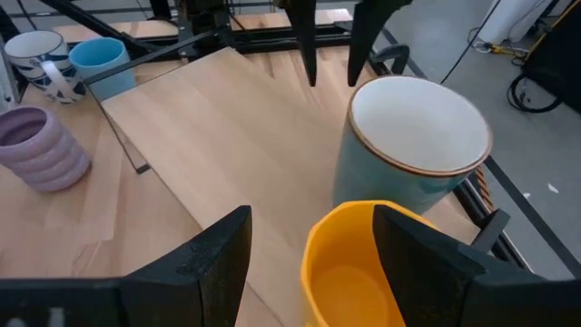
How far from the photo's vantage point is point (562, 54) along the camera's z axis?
185.3cm

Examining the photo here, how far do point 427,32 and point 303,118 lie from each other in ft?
8.956

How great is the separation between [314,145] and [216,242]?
0.898 feet

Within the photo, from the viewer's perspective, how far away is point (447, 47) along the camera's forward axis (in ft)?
7.902

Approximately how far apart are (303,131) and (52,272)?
0.367 m

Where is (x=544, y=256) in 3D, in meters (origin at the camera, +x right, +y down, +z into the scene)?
(1.179, 0.414, 1.348)

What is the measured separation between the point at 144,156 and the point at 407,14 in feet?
10.120

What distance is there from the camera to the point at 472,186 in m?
0.472

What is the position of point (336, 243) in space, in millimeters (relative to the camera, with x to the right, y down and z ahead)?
(32, 52, 199)

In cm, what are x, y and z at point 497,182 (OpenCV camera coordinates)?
(113.8, 8.5, 159.6)

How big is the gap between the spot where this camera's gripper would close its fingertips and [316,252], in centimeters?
8.5

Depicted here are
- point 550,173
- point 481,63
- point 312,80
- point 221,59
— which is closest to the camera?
point 312,80

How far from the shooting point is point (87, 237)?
406 mm

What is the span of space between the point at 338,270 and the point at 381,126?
119 millimetres

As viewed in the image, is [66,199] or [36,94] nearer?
[66,199]

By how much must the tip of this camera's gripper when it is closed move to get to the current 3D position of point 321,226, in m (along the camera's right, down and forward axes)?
(0.009, 0.017, 0.063)

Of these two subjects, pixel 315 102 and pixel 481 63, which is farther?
pixel 481 63

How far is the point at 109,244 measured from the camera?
40.3 cm

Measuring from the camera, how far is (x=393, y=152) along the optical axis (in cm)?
18.8

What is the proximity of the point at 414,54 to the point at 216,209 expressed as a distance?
2.476 m

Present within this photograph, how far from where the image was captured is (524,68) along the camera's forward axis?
80.80 inches

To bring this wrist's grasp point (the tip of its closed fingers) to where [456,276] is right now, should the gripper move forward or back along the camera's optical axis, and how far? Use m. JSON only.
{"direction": "back", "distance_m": 0.047}

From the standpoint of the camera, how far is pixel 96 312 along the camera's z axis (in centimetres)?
3.6

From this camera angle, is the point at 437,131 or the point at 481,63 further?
the point at 481,63

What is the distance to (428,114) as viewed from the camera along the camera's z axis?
204 millimetres

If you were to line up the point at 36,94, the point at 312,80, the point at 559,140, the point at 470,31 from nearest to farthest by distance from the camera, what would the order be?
the point at 312,80
the point at 36,94
the point at 559,140
the point at 470,31

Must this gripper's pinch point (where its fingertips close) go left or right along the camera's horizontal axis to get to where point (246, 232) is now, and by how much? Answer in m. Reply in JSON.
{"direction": "left", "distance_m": 0.024}
